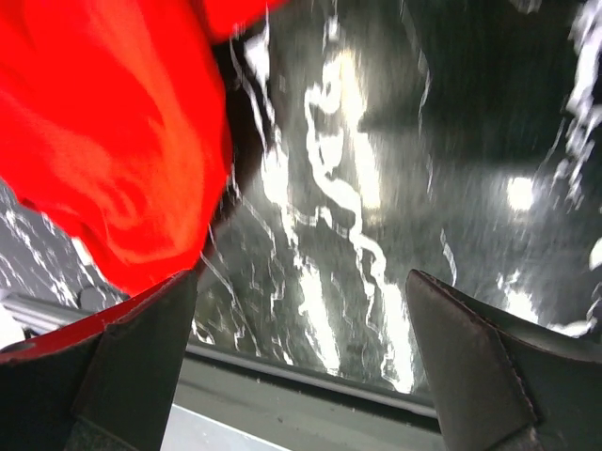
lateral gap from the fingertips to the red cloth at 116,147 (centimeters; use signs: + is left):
+12.7
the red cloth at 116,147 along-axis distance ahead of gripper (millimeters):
124
